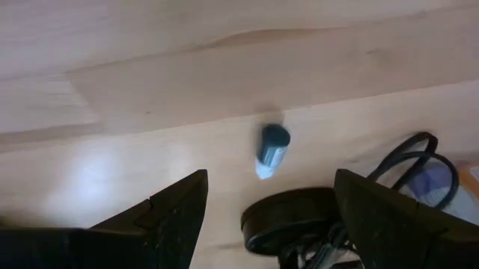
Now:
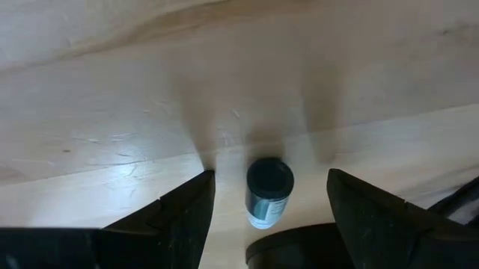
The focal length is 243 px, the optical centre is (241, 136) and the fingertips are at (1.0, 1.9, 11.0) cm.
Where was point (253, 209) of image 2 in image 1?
[260, 156]
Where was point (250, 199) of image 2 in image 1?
[261, 149]
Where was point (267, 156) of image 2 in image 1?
[270, 123]
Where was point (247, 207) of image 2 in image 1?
[255, 157]
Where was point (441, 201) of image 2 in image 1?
[380, 163]
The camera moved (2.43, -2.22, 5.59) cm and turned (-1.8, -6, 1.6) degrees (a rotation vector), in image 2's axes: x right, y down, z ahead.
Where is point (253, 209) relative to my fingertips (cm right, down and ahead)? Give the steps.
Match in image 1: (260, 156)
Lens distortion: small
Without the rotation = (260, 156) rotated by (1.8, 6, -1.6) degrees = (286, 148)
Parallax in y = 148 - 209 = -61 px
Pixels from centre = 148 - 136 = 12 px
Depth = (focal length · move down - pixels from centre · move ahead) / parallax = (243 · (-2.22) - 12 · 5.59) / (-61) = (-539.46 - 67.08) / (-61) = -606.54 / (-61) = 9.9 cm
Right of the camera = (x - centre x) · depth / focal length = (253 - 241) · 9.9 / 243 = 0.5 cm
Down from the camera = (y - centre y) · depth / focal length = (209 - 136) · 9.9 / 243 = 3.0 cm
Offset = (right, down, depth) - fingertips = (0.5, 3.0, 9.9) - (1.0, 1.9, 11.0) = (-0.5, 1.1, -1.1) cm
Between the fingers? yes
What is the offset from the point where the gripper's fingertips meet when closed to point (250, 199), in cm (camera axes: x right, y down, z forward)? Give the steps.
Match in image 1: (261, 149)
Lens distortion: small
Without the rotation = (261, 149) rotated by (1.8, 6, -1.6) degrees = (287, 141)
Parallax in y = 141 - 199 = -58 px
Pixels from centre = 141 - 136 = 5 px
Depth = (focal length · move down - pixels from centre · move ahead) / parallax = (243 · (-2.22) - 5 · 5.59) / (-58) = (-539.46 - 27.95) / (-58) = -567.41 / (-58) = 9.8 cm
Right of the camera = (x - centre x) · depth / focal length = (250 - 241) · 9.8 / 243 = 0.4 cm
Down from the camera = (y - centre y) · depth / focal length = (199 - 136) · 9.8 / 243 = 2.5 cm
Offset = (right, down, depth) - fingertips = (0.4, 2.5, 9.8) - (1.0, 1.9, 11.0) = (-0.6, 0.6, -1.2) cm
Between the fingers? yes
